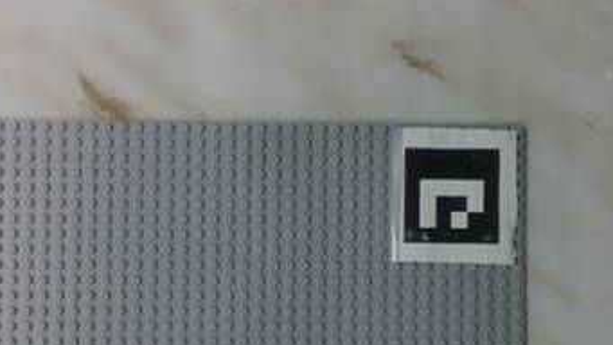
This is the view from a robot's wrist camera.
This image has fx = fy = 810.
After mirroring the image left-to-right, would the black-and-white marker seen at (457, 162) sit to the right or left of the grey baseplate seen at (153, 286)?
Left.
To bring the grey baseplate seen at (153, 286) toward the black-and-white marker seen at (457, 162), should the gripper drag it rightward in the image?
Yes.
